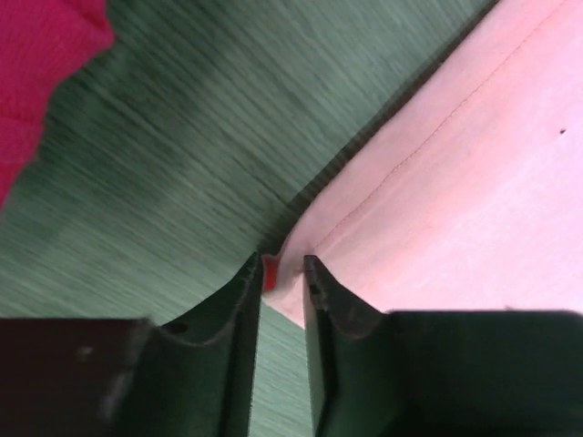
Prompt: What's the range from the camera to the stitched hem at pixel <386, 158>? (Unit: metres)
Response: 0.139 m.

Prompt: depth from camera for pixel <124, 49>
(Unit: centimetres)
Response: 11.1 cm.

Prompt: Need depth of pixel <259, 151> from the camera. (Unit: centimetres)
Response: 13.2 cm.

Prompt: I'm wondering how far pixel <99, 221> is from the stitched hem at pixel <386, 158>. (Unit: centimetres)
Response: 11.2 cm.

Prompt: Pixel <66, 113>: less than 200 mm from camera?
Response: Yes.

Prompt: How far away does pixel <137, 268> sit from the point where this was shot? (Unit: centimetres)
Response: 14.5 cm.

